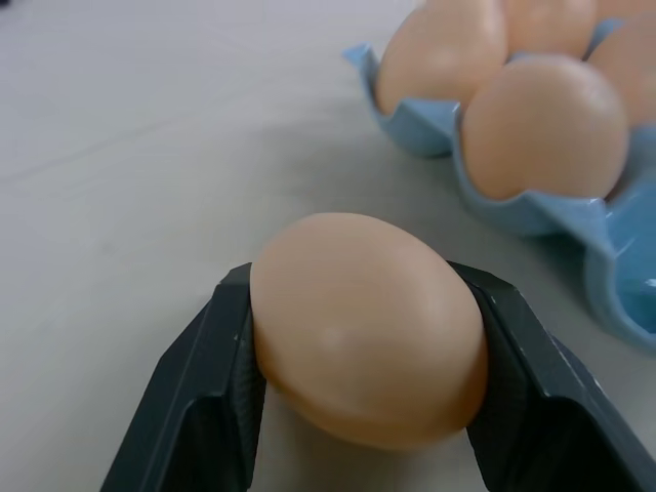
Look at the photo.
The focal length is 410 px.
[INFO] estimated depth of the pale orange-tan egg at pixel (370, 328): 6.6 cm
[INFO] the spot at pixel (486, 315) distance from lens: 7.1 cm
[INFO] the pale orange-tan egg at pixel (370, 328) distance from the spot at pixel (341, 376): 0.9 cm
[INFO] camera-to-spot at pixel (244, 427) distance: 6.5 cm
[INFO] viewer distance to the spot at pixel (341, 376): 6.4 cm
